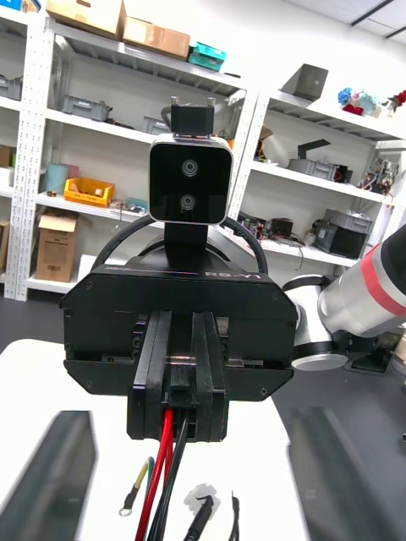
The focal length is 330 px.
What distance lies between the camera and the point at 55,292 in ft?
8.421

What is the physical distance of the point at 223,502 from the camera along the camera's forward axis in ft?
1.967

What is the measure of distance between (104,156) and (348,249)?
7.077 ft

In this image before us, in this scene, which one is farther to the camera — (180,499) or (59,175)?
(59,175)

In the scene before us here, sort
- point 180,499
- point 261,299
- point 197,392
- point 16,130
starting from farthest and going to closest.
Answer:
point 16,130 → point 180,499 → point 261,299 → point 197,392

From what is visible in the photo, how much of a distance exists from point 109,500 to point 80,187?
2.368m

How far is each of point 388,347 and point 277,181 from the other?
170.1cm

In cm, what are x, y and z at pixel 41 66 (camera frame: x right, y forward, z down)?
(-98.6, 203.2, -126.0)

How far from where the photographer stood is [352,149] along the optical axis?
287.7 cm

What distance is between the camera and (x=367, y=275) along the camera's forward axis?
36.5 cm

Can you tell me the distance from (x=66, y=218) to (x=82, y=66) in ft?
3.697

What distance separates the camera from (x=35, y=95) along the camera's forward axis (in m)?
2.071

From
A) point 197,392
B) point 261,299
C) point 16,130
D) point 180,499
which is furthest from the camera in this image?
point 16,130

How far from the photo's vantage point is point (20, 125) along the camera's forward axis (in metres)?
2.110

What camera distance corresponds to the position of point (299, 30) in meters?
2.517

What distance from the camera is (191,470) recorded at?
0.649m

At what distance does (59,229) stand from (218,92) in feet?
5.208

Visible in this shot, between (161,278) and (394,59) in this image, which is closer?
(161,278)

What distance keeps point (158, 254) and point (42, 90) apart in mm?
2376

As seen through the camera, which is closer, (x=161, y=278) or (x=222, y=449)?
(x=161, y=278)

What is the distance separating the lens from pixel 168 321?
0.491 ft

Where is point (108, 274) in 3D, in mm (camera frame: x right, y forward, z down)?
(-46, 166, 3)

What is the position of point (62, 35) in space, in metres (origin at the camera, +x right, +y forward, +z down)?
(-0.848, 2.015, -1.442)
